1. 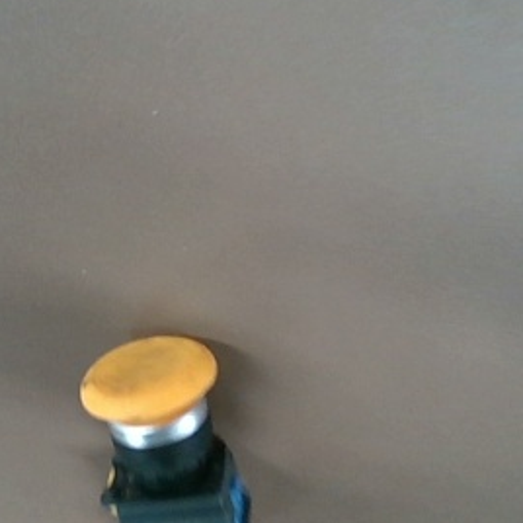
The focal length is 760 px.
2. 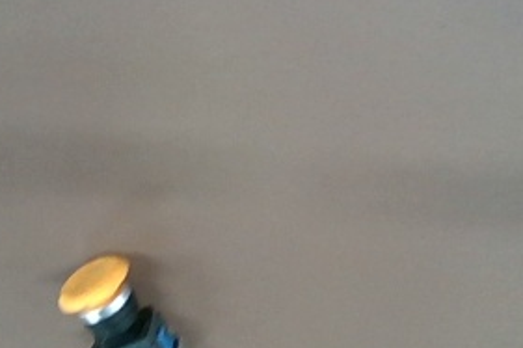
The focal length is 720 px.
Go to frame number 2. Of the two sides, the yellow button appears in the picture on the left.
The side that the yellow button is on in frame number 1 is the left.
